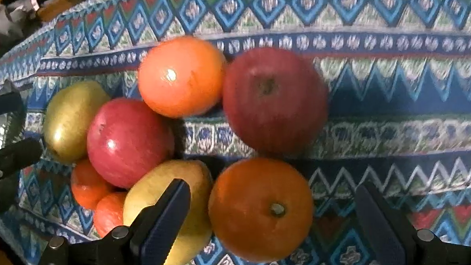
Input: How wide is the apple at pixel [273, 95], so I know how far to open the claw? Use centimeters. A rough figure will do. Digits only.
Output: 6
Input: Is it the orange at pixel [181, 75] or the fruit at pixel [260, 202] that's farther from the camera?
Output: orange
